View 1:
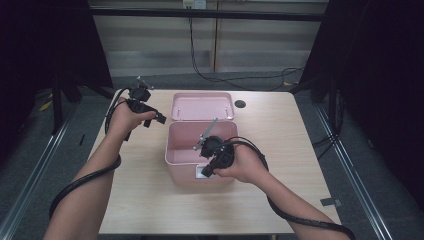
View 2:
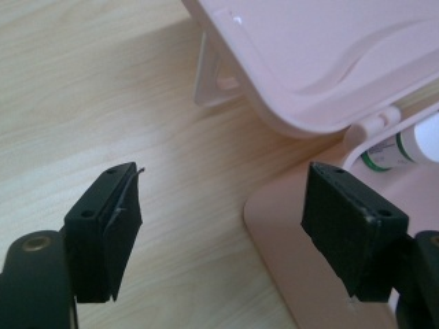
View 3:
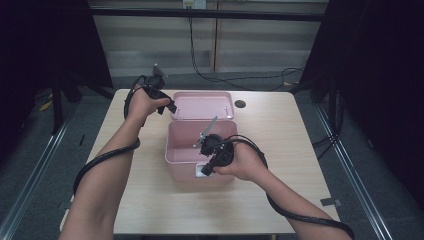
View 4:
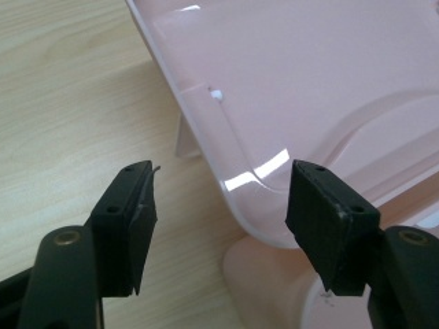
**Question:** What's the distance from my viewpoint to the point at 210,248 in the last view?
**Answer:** It's 0.23 m away.

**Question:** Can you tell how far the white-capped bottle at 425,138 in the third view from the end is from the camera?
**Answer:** I'd estimate 0.23 m.

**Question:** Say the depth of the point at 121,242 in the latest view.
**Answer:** About 0.07 m from the camera.

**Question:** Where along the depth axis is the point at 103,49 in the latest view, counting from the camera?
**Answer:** Roughly 0.23 m from the viewpoint.

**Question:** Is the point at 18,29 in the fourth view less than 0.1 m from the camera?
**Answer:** nope

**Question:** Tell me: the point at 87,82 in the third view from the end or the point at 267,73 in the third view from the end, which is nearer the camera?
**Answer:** That would be the point at 267,73 in the third view from the end.

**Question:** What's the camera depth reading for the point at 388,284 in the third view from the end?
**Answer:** Looks like 0.08 m.

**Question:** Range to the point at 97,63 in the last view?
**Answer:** Roughly 0.23 m.

